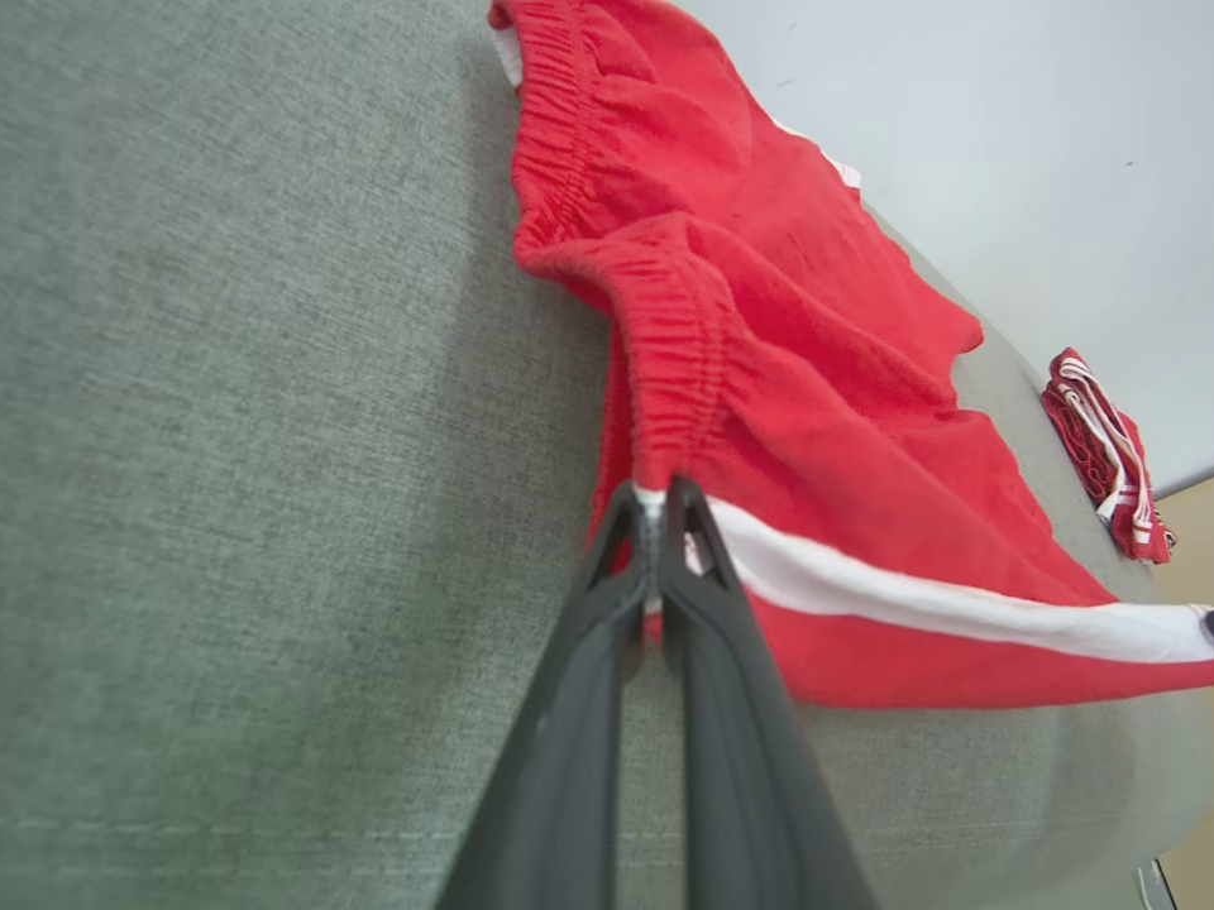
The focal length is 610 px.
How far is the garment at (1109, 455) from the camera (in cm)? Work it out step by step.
Actual span: about 17.9 cm
Endpoints: (1060, 355), (1162, 561)
Span in pixels = sqrt((1162 - 1060)^2 + (561 - 355)^2) = 230 px
Depth = focal length * actual span / span in pixels = 610 * 17.9 / 230 = 47.5 cm
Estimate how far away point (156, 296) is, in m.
0.100
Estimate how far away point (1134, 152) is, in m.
0.642
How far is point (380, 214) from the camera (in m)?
0.135
